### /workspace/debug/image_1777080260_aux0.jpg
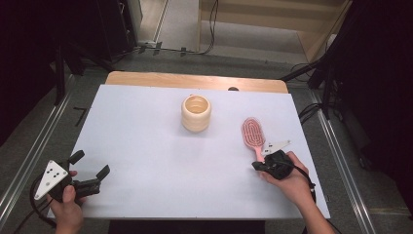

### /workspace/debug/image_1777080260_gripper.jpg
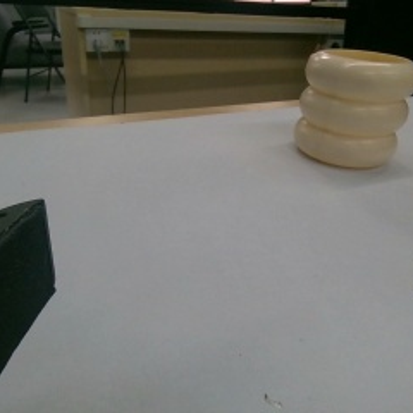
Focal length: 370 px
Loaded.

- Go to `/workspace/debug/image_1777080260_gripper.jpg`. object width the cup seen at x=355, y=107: 10 cm
